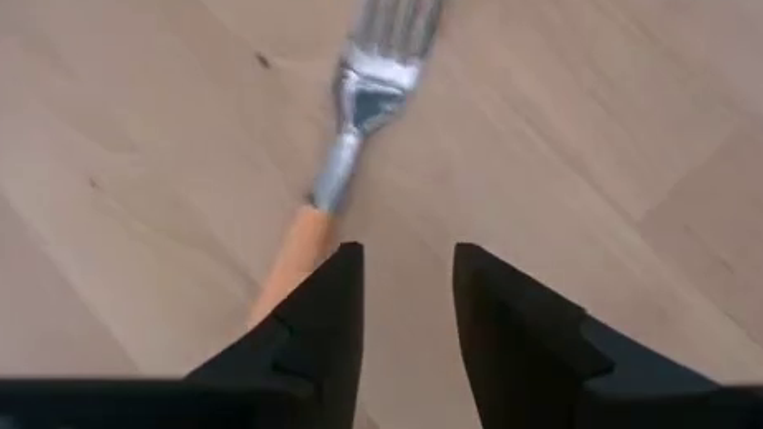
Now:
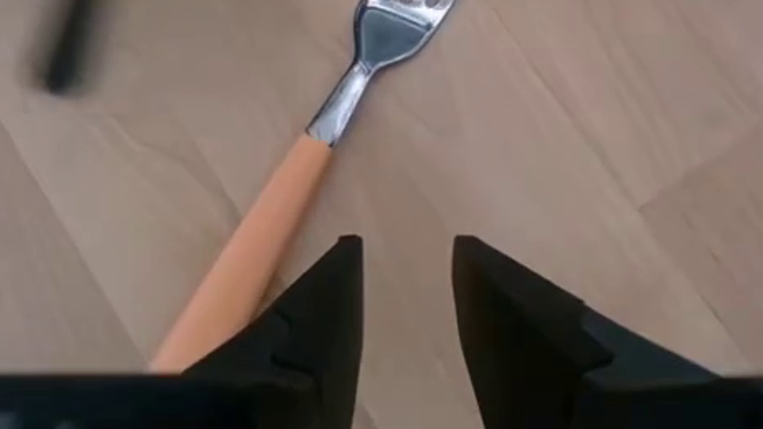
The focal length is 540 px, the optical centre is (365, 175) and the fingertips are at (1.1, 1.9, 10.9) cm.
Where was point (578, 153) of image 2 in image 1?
[565, 178]
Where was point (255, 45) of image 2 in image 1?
[248, 127]
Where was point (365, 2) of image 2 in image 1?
[341, 72]
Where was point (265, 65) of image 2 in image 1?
[260, 144]
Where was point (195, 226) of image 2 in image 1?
[219, 302]
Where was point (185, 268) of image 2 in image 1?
[211, 336]
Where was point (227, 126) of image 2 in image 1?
[234, 206]
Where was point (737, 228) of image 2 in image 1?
[738, 230]
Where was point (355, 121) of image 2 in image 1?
[352, 183]
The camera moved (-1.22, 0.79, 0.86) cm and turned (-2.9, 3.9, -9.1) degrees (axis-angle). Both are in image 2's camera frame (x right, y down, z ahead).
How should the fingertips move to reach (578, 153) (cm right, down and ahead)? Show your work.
Same point in image 1: (565, 178)
Lens distortion: small
With the camera's turn undone = (565, 178) rotated by (2.9, -3.9, 9.1) degrees = (523, 179)
Parallax in x = 523 − 578 = -55 px
Pixels from centre = 523 − 365 = 158 px
Depth = (focal length × move right − pixels from centre × move ahead) / parallax = (540 × (-1.22) − 158 × 0.86) / (-55) = (-658.8 − 135.88) / (-55) = -794.68 / (-55) = 14.4 cm
Right of the camera = (x − centre x) × depth / focal length = (578 − 365) × 14.4 / 540 = 5.7 cm
Down from the camera = (y − centre y) × depth / focal length = (153 − 175) × 14.4 / 540 = -0.6 cm
Offset = (right, down, depth) − fingertips = (5.7, -0.6, 14.4) − (1.1, 1.9, 10.9) = (4.6, -2.5, 3.5) cm
Would closing now pinch that exact spot? no
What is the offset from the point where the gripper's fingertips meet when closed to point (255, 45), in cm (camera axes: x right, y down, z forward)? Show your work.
Same point in image 1: (248, 127)
Lens distortion: small
With the camera's turn undone = (248, 127) rotated by (2.9, -3.9, 9.1) degrees = (220, 77)
Parallax in x = 220 − 255 = -35 px
Pixels from centre = 220 − 365 = -145 px
Depth = (focal length × move right − pixels from centre × move ahead) / parallax = (540 × (-1.22) − (-145) × 0.86) / (-35) = (-658.8 − (-124.7)) / (-35) = -534.1 / (-35) = 15.3 cm
Right of the camera = (x − centre x) × depth / focal length = (255 − 365) × 15.3 / 540 = -3.1 cm
Down from the camera = (y − centre y) × depth / focal length = (45 − 175) × 15.3 / 540 = -3.7 cm
Offset = (right, down, depth) − fingertips = (-3.1, -3.7, 15.3) − (1.1, 1.9, 10.9) = (-4.2, -5.6, 4.4) cm
Would closing now pinch that exact spot? no
